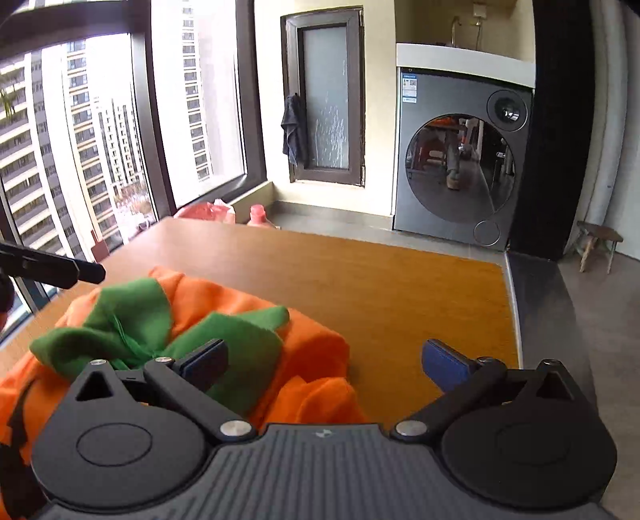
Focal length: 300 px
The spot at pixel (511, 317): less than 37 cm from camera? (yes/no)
Yes.
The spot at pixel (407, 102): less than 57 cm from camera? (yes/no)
No.
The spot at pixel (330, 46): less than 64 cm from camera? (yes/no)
No.
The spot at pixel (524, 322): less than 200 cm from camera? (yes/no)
Yes.
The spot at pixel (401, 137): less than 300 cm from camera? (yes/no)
Yes.
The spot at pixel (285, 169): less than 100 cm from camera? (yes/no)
No.
